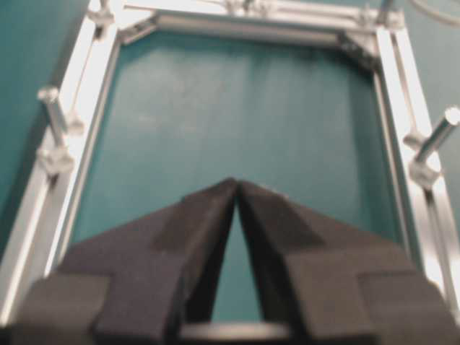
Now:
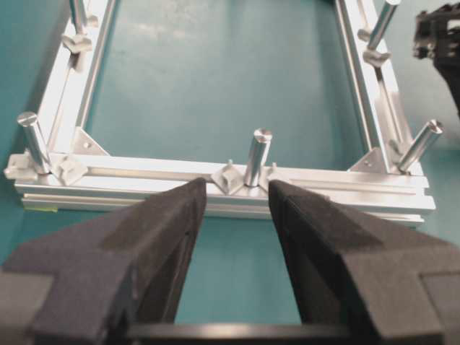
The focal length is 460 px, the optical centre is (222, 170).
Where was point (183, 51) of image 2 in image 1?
[189, 154]
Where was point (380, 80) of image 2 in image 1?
[431, 205]
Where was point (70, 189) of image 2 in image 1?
out of view
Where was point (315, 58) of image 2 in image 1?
[348, 161]
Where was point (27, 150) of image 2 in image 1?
out of view
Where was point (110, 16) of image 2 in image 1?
[102, 105]
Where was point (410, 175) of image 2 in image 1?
out of view
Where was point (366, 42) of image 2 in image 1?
[414, 151]
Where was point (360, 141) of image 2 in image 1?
hidden
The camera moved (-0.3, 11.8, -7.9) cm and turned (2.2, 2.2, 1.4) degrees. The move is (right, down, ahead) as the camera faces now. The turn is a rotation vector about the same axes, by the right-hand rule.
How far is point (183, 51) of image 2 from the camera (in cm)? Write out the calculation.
In image 1: (189, 154)
Lens distortion: small
Corrected for the turn = (189, 154) rotated by (-2.2, -2.2, -1.4) degrees = (171, 173)
Disparity in y = 173 - 51 = 122 px
Pixels from centre = 173 - 170 = 3 px
Depth = (focal length * move down - pixels from centre * move ahead) / disparity = (460 * 11.8 - 3 * (-7.9)) / 122 = (5428 - (-23.7)) / 122 = 5451.7 / 122 = 44.7 cm
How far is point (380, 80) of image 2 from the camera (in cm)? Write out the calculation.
In image 1: (431, 205)
Lens distortion: small
Corrected for the turn = (431, 205) rotated by (-2.2, -2.2, -1.4) degrees = (412, 217)
Disparity in y = 217 - 80 = 137 px
Pixels from centre = 217 - 170 = 47 px
Depth = (focal length * move down - pixels from centre * move ahead) / disparity = (460 * 11.8 - 47 * (-7.9)) / 137 = (5428 - (-371.3)) / 137 = 5799.3 / 137 = 42.3 cm
